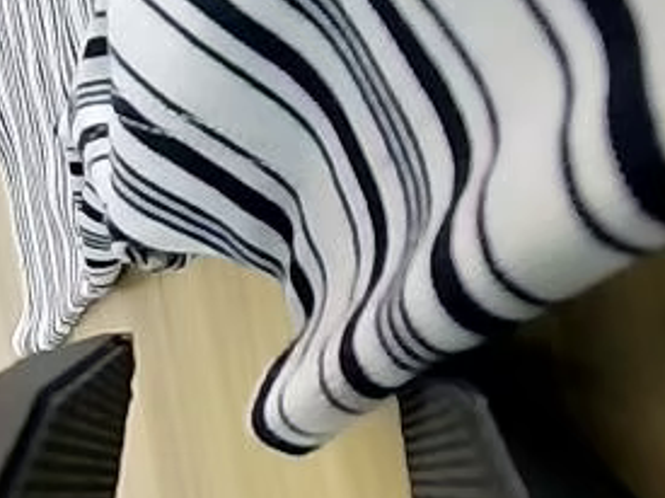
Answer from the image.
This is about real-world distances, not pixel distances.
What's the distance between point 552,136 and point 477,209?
9 mm
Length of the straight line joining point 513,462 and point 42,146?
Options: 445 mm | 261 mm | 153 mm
261 mm
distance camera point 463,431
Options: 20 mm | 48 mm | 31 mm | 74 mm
74 mm
